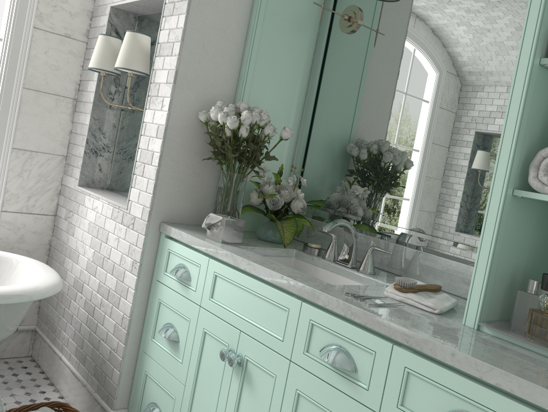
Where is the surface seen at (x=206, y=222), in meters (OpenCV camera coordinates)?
(-0.30, 0.07, 2.55)

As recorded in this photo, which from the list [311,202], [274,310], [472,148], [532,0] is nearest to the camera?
[532,0]

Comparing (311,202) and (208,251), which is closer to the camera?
(208,251)

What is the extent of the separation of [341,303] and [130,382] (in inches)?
57.8

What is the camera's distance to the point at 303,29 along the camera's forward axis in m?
3.03

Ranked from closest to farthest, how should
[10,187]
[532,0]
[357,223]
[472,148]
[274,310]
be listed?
[532,0], [274,310], [472,148], [357,223], [10,187]

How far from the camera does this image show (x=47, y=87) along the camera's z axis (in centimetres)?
349

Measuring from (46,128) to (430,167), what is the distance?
2.36 metres

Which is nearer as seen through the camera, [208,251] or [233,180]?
[208,251]

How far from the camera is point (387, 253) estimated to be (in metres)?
2.60

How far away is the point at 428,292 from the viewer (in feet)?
6.83

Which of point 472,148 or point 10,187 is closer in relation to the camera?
point 472,148

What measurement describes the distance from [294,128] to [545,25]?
158 centimetres

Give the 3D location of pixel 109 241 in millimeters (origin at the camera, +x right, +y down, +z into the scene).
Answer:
(-867, 188, 3025)

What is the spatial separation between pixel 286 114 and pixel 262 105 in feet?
0.56

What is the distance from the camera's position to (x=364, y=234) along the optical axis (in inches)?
107

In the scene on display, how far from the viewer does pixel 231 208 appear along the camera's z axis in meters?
2.67

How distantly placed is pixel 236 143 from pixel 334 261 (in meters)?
0.70

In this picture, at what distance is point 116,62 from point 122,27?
63 cm

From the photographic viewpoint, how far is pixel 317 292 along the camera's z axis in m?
1.92

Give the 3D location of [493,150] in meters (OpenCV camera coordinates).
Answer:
(0.88, -0.22, 2.25)

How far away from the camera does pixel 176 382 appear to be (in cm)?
254

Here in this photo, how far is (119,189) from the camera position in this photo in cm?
342
